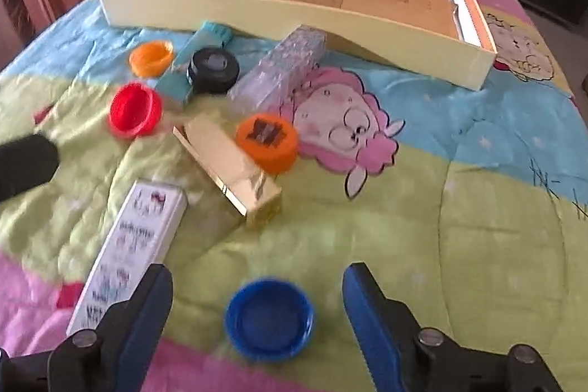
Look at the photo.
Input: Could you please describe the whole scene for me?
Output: Several round plastic caps in blue, red, orange and black lie on a colourful quilt printed with a pink cartoon sheep. Among them are a shiny gold box, a narrow white box with printed pictures and a clear item, with a large shallow box at the top of the view. The dark fingers of a gripper reach in from the bottom edge.
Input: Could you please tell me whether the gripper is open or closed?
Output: The gripper is open.
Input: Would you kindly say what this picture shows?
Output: The picture shows a gripper above a colourful quilt scattered with plastic caps, small boxes and other little items.
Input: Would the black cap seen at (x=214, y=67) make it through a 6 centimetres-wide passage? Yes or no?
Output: Yes
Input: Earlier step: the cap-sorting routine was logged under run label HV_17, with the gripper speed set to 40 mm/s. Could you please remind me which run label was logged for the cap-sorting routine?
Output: The run label was HV_17.
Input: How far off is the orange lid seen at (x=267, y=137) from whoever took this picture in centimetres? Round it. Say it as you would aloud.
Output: Sixteen centimetres
